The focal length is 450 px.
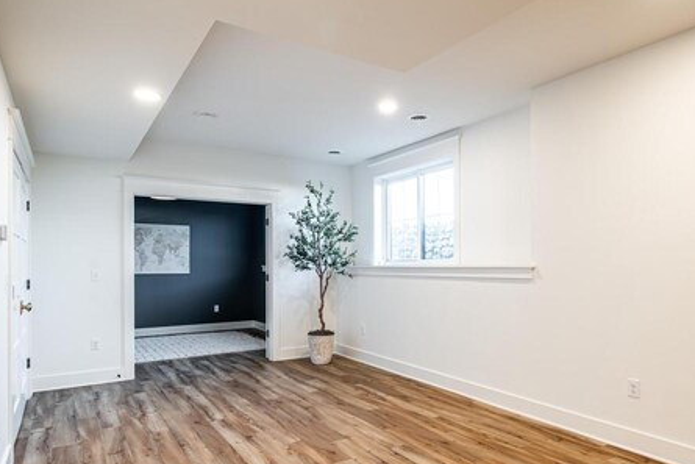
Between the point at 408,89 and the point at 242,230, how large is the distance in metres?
5.60

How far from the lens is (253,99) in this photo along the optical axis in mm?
3734

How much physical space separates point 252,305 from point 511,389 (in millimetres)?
5763

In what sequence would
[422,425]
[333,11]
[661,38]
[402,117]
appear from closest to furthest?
[333,11]
[661,38]
[422,425]
[402,117]

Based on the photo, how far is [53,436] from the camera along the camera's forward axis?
3.22 meters

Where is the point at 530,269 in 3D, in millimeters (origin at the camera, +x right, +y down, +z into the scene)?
(1378, 287, 3317)

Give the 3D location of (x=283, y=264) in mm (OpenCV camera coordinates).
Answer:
(-773, 420, 5645)

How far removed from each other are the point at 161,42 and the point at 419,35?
128 centimetres

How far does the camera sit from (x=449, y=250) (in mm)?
4569

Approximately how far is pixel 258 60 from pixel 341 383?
2986 mm

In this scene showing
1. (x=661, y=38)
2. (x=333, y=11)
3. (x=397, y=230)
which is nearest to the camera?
(x=333, y=11)

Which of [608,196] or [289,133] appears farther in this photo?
[289,133]

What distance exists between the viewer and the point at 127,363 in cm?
479

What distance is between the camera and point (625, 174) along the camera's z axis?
2779 mm

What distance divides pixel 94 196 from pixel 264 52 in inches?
114

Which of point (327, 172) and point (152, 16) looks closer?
point (152, 16)

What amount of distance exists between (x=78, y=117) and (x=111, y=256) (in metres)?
1.75

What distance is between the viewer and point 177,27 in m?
2.25

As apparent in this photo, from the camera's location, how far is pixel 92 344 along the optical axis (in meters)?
4.70

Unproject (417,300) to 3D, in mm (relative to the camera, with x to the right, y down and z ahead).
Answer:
(736, 721, 4628)

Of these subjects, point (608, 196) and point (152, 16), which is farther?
point (608, 196)

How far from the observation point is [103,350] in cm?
474

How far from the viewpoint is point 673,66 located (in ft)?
8.40
